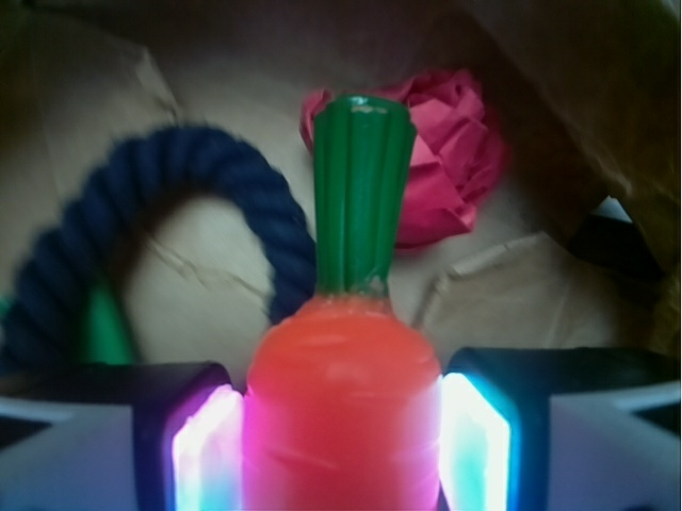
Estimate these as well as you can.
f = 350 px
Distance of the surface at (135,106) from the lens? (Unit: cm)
Roughly 11.8 centimeters.

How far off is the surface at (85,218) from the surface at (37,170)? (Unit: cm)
Roughly 5.0 centimeters.

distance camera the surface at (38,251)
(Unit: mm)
Roughly 85 millimeters.

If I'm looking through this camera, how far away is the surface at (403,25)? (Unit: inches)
Roughly 4.2 inches.

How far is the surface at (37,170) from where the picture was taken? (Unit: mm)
Roughly 116 millimeters.

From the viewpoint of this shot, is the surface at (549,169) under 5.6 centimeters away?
No.

